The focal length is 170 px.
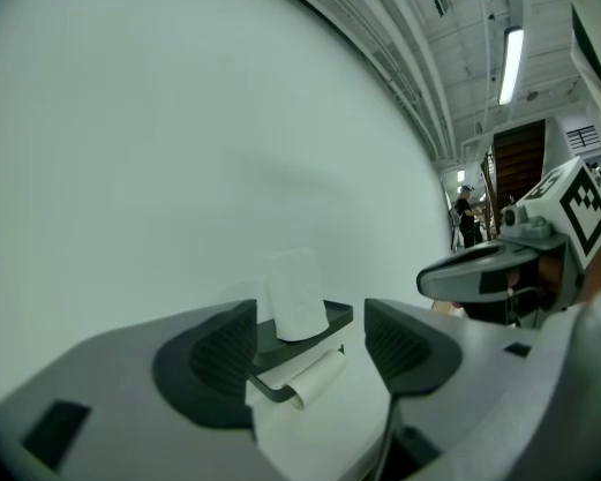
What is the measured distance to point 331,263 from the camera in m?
0.375

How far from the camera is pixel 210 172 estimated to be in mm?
225

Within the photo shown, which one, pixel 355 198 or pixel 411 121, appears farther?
pixel 411 121

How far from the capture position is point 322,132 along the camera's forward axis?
0.417 metres

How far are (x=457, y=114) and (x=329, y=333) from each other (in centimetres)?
330.9

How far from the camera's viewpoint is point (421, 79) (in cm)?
91.4

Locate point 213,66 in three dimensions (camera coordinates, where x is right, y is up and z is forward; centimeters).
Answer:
(-17.6, 32.9, 22.0)

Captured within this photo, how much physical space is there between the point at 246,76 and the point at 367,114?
682 millimetres

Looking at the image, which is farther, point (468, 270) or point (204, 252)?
point (204, 252)

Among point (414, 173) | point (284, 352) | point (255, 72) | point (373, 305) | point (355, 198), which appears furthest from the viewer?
point (414, 173)

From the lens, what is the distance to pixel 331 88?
0.501m

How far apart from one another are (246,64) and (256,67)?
0.092 feet

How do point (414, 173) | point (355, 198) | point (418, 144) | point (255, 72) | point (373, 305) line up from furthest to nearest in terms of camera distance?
point (418, 144), point (414, 173), point (355, 198), point (255, 72), point (373, 305)

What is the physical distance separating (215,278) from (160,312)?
79 mm

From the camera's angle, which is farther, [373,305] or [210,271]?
[210,271]

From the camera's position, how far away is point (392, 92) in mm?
1288

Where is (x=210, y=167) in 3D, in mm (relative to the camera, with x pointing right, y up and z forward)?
(-133, 103, 225)

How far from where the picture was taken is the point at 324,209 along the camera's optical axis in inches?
15.00

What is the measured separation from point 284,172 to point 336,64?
79.1cm

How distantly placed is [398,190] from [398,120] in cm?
100.1

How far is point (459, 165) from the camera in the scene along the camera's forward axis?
3246 mm

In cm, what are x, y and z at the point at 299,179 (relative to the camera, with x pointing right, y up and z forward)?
(-0.3, 12.5, 34.0)

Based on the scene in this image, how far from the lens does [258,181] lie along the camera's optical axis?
10.94 inches
